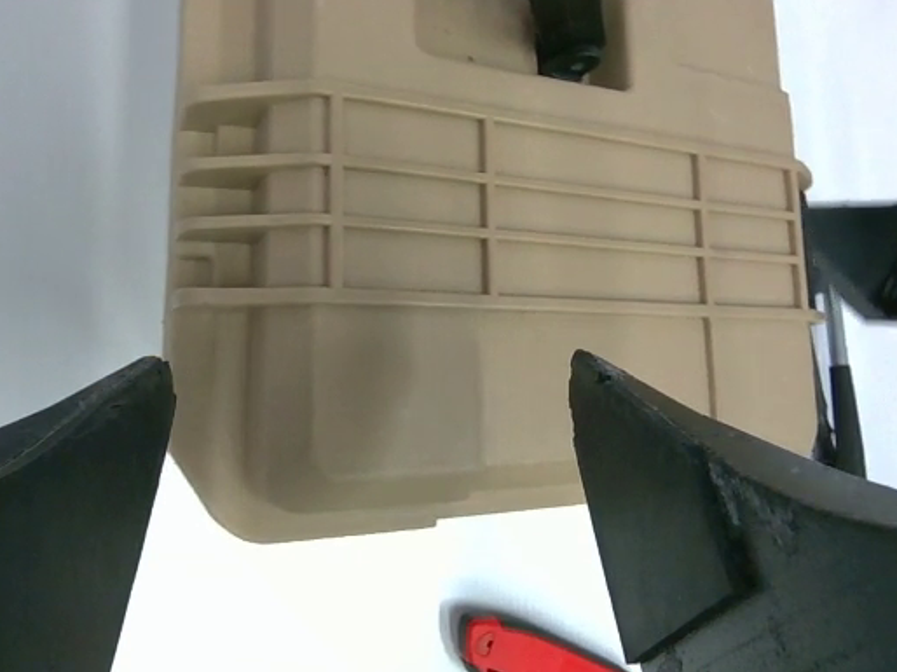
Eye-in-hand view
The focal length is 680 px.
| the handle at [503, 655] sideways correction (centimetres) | right: 8.3 |
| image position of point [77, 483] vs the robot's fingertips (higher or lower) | lower |
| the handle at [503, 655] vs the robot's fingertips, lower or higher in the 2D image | lower |
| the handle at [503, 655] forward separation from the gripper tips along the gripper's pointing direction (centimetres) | 1.1 |
